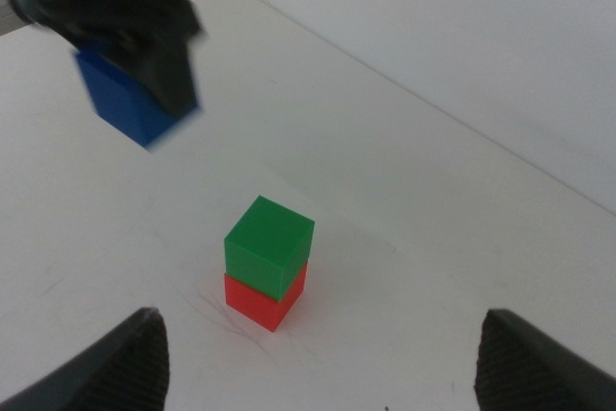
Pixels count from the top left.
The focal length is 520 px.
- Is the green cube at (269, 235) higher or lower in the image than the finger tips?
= higher
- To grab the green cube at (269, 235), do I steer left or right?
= left
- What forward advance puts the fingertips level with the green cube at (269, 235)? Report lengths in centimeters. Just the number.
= 25.2
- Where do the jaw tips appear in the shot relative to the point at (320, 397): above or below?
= above
